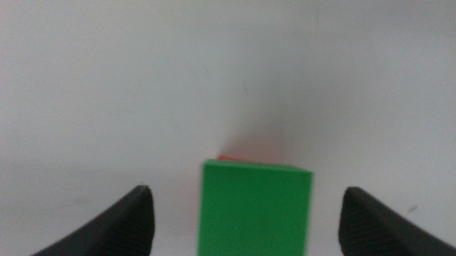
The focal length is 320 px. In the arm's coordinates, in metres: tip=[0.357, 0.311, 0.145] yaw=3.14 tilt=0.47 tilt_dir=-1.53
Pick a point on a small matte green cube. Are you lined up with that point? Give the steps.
Small matte green cube: pixel (255, 196)
Going straight down, the gripper lands at: (243, 200)
Gap right in the picture ≈ 0.005 m
Gap up in the picture ≈ 0.002 m
Picture right, in the arm's axes = (cos(yaw), sin(yaw)) = (cos(3.14), sin(3.14)) = (-1.000, 0.002)
Picture up, in the arm's axes = (-sin(yaw), cos(yaw)) = (-0.002, -1.000)
Move = gap right × picture right + gap up × picture up = 0.005 × (-1.000, 0.002) + 0.002 × (-0.002, -1.000) = (-0.005, -0.002) m
Goal = tip + move = (0.357, 0.311) + (-0.005, -0.002) = (0.352, 0.309) m
Distance to move = √((-0.005)² + (-0.002)²) = 0.005 m
Lined up (within 0.02 m)? 0.005 < 0.02, so yes
